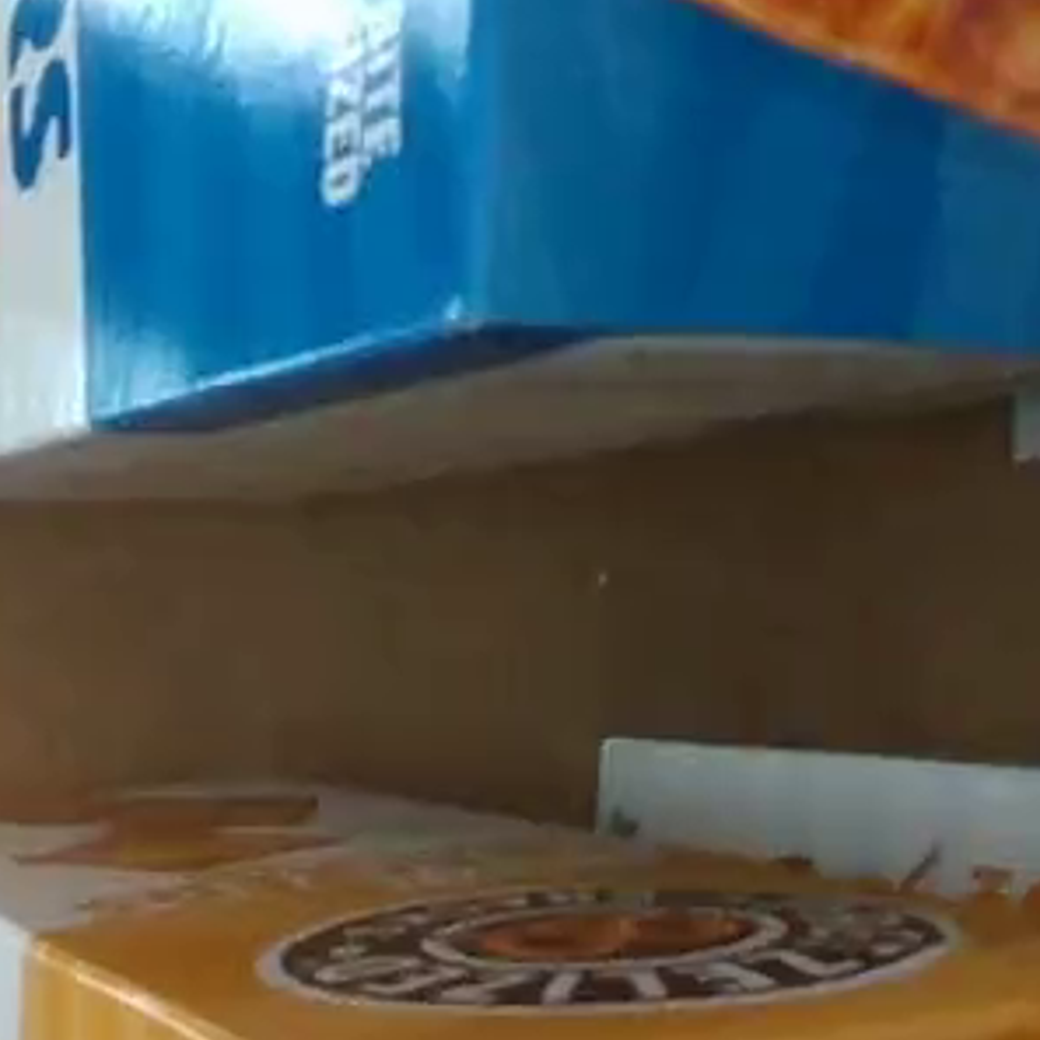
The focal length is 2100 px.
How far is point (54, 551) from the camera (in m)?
0.33
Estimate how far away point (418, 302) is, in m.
0.13
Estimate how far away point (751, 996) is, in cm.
14.1
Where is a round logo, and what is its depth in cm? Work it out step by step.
Position in the image: (541, 947)
Edge pixels: (274, 948), (954, 948)
Span in the image = 954 - 274 = 680 px
Physical span: about 5.3 cm
Distance = focal length * physical span / span in the image = 2100 * 5.3 / 680 = 16.4 cm
